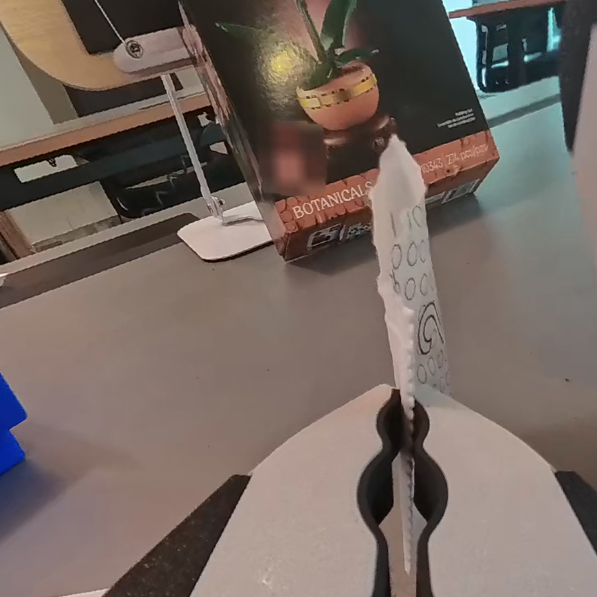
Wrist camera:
In terms of distance to the camera, between the dark orchid box at (308, 29) and the white paper bag at (411, 270) the larger belongs to the dark orchid box.
The camera sees the grey table at (161, 384) at a depth of 333mm.
From where the picture was taken, the white lamp stand at (221, 236) is about 578mm away.
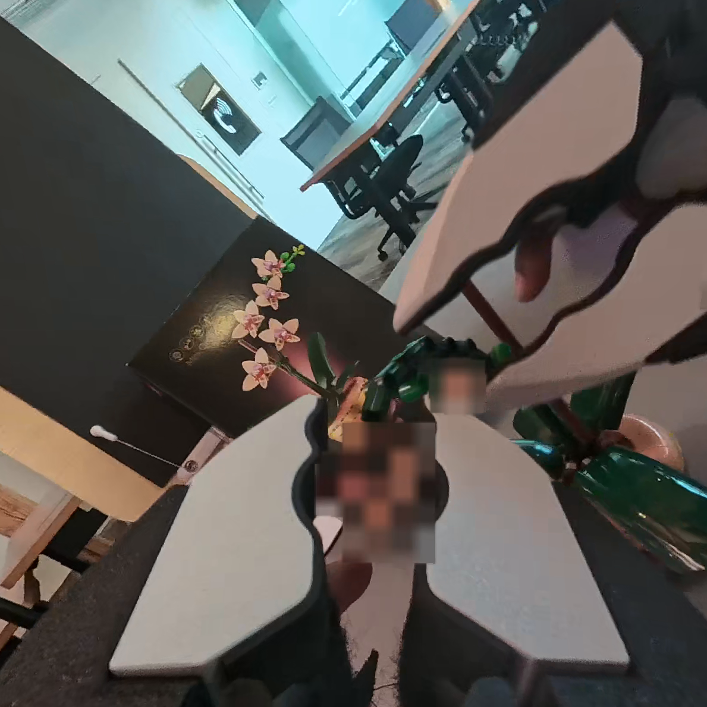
In terms of distance to the camera, between the spot at (210, 69) and the tan pot at (653, 439) the larger belongs to the spot at (210, 69).
The camera sees the brown stem at (492, 319) at a depth of 215mm.
From where the picture was taken, the spot at (208, 262) is about 518mm away.
